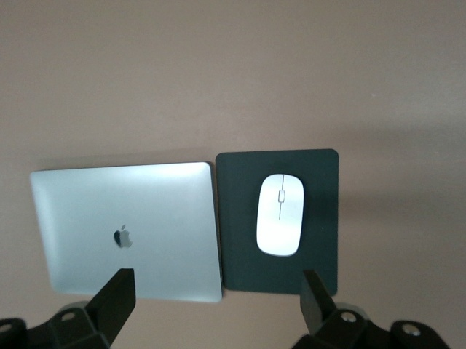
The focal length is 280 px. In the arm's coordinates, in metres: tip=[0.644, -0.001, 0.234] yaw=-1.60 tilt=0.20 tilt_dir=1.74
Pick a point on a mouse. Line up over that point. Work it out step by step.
Mouse: pixel (280, 207)
Going straight down, the gripper lands at: (260, 202)
Error right in the picture ≈ 0.027 m
Error up in the picture ≈ -0.005 m
Picture right, in the arm's axes = (cos(yaw), sin(yaw)) = (cos(-1.60), sin(-1.60)) = (-0.029, -1.000)
Picture up, in the arm's axes = (-sin(yaw), cos(yaw)) = (1.000, -0.029)
Move = error right × picture right + error up × picture up = 0.027 × (-0.029, -1.000) + (-0.005) × (1.000, -0.029) = (-0.006, -0.027) m
Target = tip + move = (0.644, -0.001) + (-0.006, -0.027) = (0.638, -0.028) m
Distance to move = √((-0.006)² + (-0.027)²) = 0.028 m
Already lined up (within 0.02 m)? 0.028 ≥ 0.02, so no
